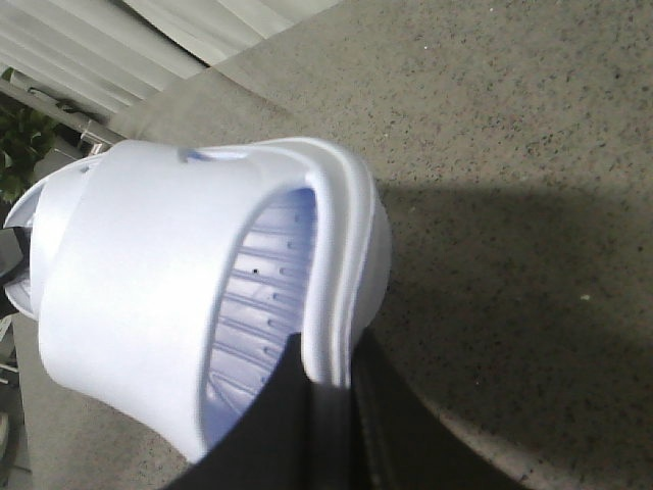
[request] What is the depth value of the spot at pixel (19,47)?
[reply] 114.9 centimeters
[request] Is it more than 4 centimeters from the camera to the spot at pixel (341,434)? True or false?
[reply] True
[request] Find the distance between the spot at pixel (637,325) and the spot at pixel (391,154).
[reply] 19.1 centimeters
